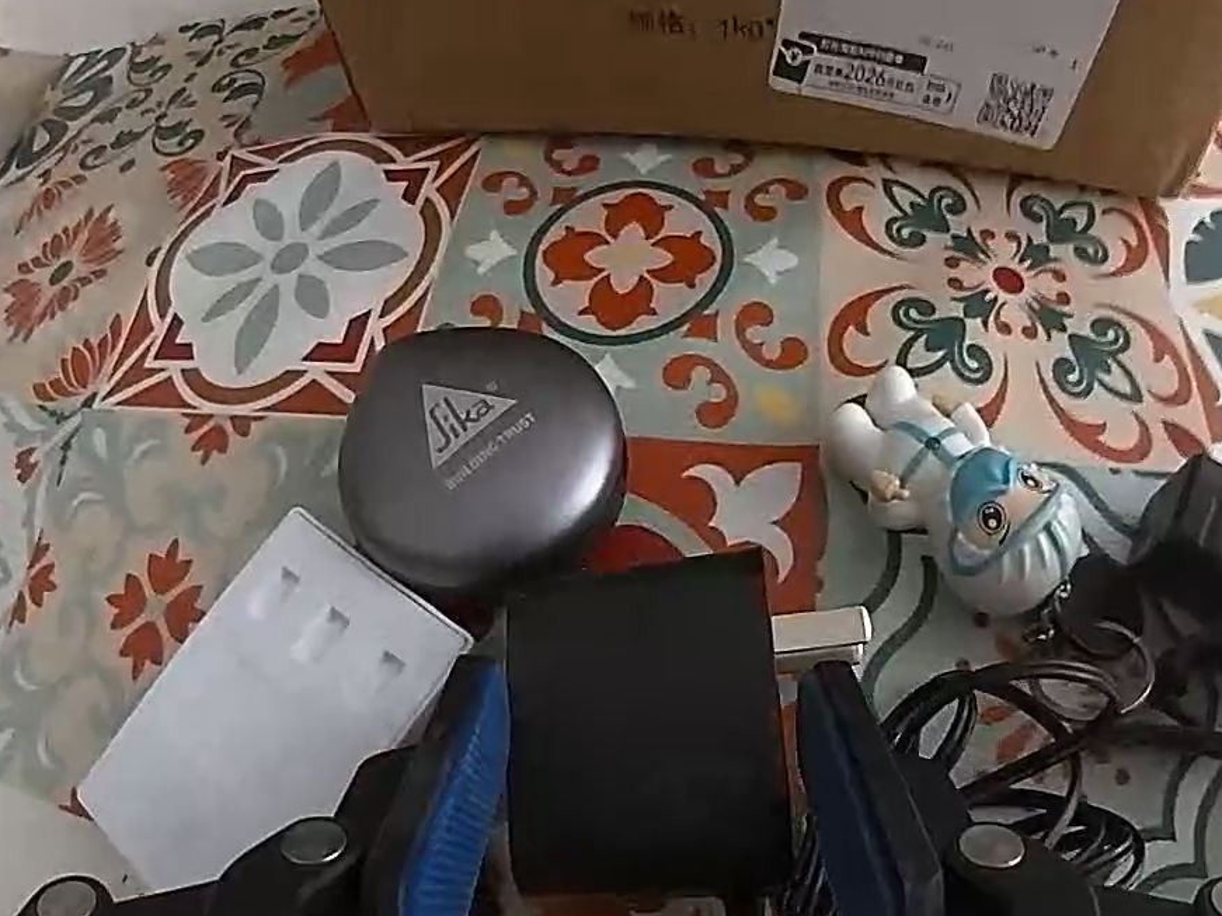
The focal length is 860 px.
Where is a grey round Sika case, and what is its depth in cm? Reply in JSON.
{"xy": [481, 477], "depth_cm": 14.6}
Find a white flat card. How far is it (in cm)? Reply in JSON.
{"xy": [277, 709], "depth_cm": 13.8}
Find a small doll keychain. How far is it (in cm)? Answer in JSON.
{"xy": [957, 504], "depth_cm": 14.1}
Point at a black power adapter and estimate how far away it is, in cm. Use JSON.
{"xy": [646, 720], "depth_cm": 12.6}
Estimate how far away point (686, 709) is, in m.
0.126
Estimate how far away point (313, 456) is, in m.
0.183
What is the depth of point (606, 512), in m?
0.151
